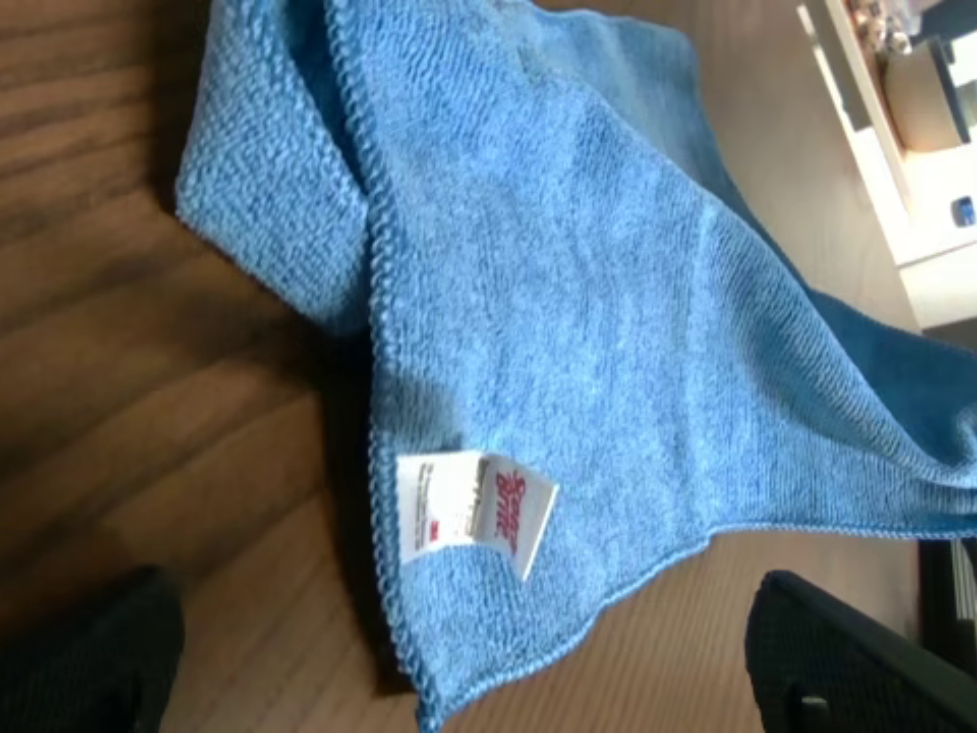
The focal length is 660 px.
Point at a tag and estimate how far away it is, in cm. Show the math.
Pixel: (473, 505)
Edges: (397, 501), (546, 521)
Apparent size = √((546 − 397)² + (521 − 501)²) = 150 px
Actual size ≈ 3.0 cm
Distance = focal length × actual size / apparent size = 660 × 3.0 / 150 = 13.2 cm
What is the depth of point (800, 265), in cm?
43.3
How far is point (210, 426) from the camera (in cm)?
11.3
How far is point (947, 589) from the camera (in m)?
0.463
